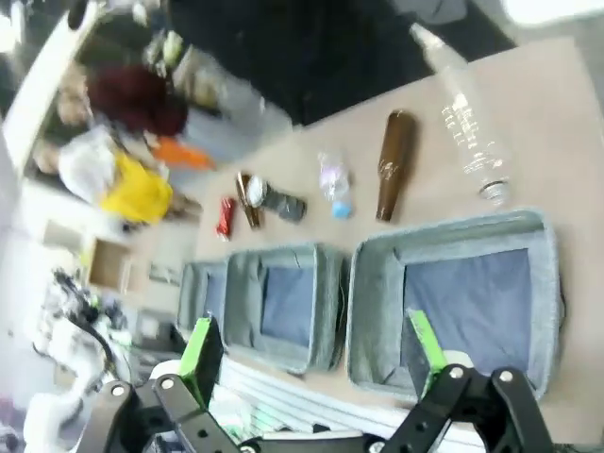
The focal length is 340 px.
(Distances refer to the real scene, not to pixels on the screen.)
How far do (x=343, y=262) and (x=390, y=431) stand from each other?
37.3 centimetres

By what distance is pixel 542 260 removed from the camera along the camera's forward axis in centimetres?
35.5

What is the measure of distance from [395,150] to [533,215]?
280mm

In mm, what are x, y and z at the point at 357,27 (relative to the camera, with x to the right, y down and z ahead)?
(121, -456, 661)

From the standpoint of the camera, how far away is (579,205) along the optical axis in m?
0.339

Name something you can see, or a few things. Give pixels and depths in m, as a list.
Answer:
- crushed red-and-white can [226, 216]: 0.999 m

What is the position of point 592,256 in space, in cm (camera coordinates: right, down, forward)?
(35.7, 2.8, 31.4)

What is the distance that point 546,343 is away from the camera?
0.316m

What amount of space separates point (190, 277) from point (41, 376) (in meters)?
4.806

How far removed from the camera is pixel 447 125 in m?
0.531

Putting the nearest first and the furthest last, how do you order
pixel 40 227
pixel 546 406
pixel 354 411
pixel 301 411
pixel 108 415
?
pixel 108 415, pixel 546 406, pixel 354 411, pixel 301 411, pixel 40 227

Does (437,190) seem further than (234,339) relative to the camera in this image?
No

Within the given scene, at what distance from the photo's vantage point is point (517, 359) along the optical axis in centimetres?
35.0

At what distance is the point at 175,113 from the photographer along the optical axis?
1.986 meters

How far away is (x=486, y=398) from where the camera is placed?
8.4 cm

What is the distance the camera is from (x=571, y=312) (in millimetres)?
320

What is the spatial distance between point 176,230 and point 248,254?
2.104 meters

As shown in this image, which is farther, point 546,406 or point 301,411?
point 301,411
